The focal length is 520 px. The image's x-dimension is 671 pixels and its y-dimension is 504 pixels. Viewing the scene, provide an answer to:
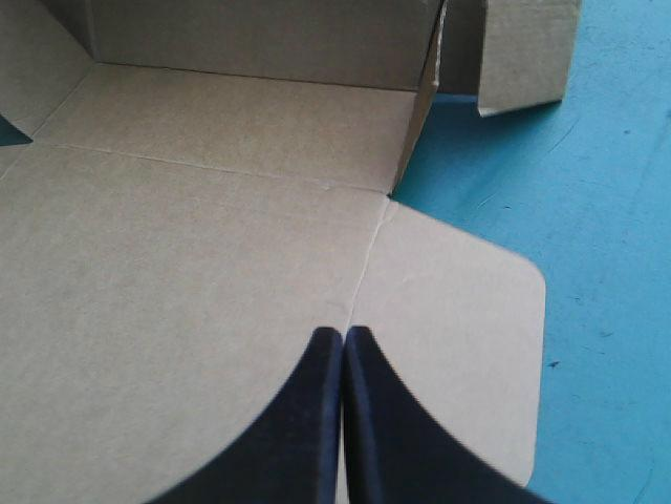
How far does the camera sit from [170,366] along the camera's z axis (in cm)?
27.9

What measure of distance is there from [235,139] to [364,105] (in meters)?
0.101

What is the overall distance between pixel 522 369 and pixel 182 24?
0.340 meters

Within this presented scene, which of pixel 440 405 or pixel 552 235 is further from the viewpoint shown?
pixel 552 235

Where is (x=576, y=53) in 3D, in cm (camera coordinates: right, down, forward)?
(19.1, -13.8, 41.3)

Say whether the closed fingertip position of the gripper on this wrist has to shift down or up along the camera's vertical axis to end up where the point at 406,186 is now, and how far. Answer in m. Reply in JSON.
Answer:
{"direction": "up", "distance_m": 0.060}

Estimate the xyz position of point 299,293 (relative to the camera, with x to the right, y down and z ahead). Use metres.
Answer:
(-0.021, 0.038, 0.300)

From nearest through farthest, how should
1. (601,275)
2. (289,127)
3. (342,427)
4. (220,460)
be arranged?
(220,460) → (342,427) → (601,275) → (289,127)

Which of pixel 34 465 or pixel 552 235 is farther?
pixel 552 235

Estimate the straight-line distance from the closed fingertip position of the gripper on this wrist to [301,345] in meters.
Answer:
0.163

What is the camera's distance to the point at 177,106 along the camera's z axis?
0.410 m

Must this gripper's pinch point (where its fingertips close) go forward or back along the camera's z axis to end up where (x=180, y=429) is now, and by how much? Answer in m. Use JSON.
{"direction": "forward", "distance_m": 0.136}

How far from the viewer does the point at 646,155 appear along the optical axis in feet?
1.133

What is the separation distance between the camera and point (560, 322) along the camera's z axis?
0.280 metres

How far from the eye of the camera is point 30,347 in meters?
0.291

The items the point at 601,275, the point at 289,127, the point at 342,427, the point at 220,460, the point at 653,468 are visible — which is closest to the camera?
the point at 220,460

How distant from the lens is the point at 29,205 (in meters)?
0.356

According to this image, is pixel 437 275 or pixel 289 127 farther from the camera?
pixel 289 127

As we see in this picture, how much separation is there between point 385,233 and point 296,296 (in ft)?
0.226

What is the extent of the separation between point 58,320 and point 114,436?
82mm

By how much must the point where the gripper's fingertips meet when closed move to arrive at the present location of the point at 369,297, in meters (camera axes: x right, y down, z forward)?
(0.019, 0.008, 0.174)

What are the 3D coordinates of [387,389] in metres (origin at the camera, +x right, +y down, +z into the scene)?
(0.009, 0.028, 0.090)

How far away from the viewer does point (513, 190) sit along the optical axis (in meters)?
0.336

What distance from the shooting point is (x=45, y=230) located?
342mm

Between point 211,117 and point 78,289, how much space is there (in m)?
0.161

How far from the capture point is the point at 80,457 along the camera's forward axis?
0.832ft

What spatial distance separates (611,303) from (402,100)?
0.204 m
